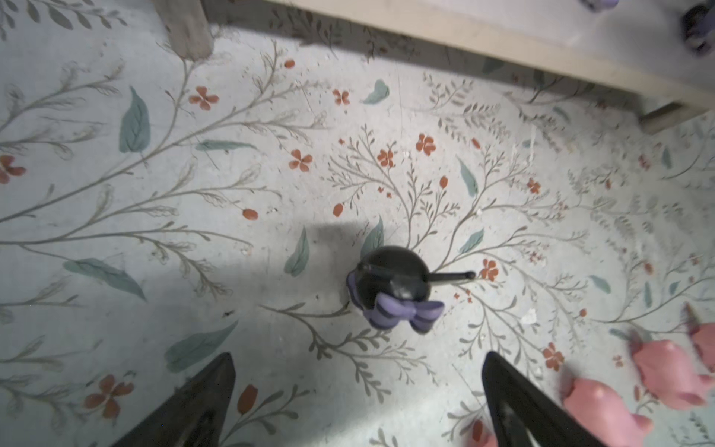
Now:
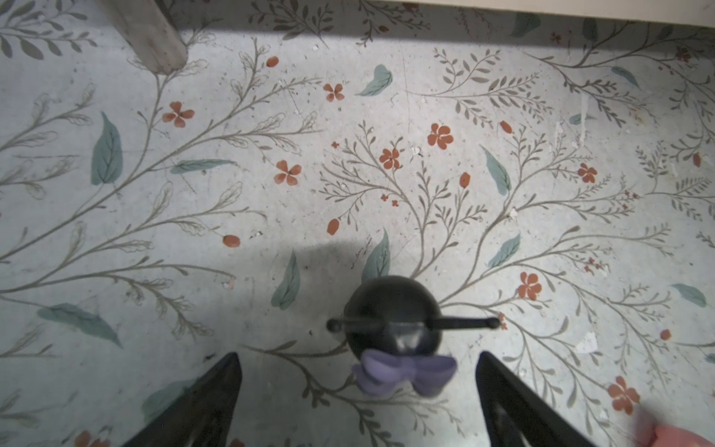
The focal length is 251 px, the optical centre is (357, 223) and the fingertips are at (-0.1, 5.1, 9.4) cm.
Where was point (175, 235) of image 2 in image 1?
[199, 205]
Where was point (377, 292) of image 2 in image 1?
[384, 254]
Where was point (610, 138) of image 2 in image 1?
[550, 161]
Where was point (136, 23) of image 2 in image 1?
[180, 13]
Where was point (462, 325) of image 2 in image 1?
[449, 278]
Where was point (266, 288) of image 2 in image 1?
[280, 257]
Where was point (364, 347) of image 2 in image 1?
[377, 291]
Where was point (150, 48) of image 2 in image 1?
[185, 36]
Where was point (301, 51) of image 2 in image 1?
[314, 59]
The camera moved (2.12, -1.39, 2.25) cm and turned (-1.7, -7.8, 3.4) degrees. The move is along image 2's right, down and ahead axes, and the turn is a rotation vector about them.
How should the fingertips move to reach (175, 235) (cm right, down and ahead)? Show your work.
Same point in image 1: (199, 205)
Lens distortion: small
Corrected for the turn = (199, 205) rotated by (1.7, 7.8, -3.4) degrees = (242, 207)
Shift in x = 242 − 175 = 67 px
Pixels from centre = 242 − 357 = -115 px
Depth = (focal length × move right − pixels from centre × move ahead) ÷ shift = (251 × 2.12 − (-115) × 2.25) ÷ 67 = (532.12 − (-258.75)) ÷ 67 = 790.87 ÷ 67 = 11.8 cm
Right of the camera = (x − centre x) × depth ÷ focal length = (175 − 357) × 11.8 ÷ 251 = -8.6 cm
Down from the camera = (y − centre y) × depth ÷ focal length = (235 − 223) × 11.8 ÷ 251 = 0.6 cm
From the fingertips = (right, down, depth) − fingertips = (-8.6, 0.6, 11.8) − (-0.1, 5.1, 9.4) = (-8.5, -4.5, 2.4) cm
Between the fingers? no
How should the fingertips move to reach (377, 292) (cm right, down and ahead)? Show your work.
Same point in image 1: (384, 254)
Lens distortion: small
Corrected for the turn = (384, 254) rotated by (1.7, 7.8, -3.4) degrees = (421, 244)
Shift in y = 244 − 292 = -48 px
Pixels from centre = 244 − 223 = 21 px
Depth = (focal length × move down − pixels from centre × move ahead) ÷ shift = (251 × (-1.39) − 21 × 2.25) ÷ (-48) = (-348.89 − 47.25) ÷ (-48) = -396.14 ÷ (-48) = 8.3 cm
Right of the camera ≈ 0.6 cm
Down from the camera ≈ 2.1 cm
From the fingertips = (right, down, depth) − fingertips = (0.6, 2.1, 8.3) − (-0.1, 5.1, 9.4) = (0.7, -3.0, -1.1) cm
Between the fingers? no
